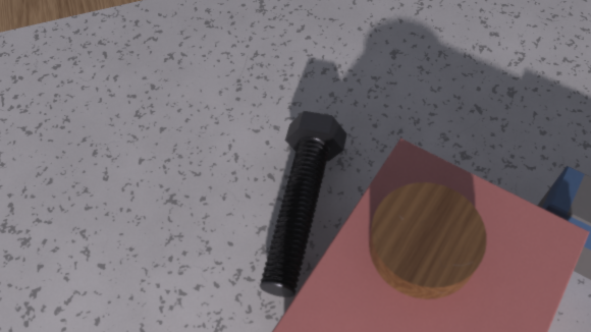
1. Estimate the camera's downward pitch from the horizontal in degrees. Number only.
59
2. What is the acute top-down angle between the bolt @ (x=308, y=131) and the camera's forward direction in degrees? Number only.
17
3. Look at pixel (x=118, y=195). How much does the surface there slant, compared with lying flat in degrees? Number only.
0
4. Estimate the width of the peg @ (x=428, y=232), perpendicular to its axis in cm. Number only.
4
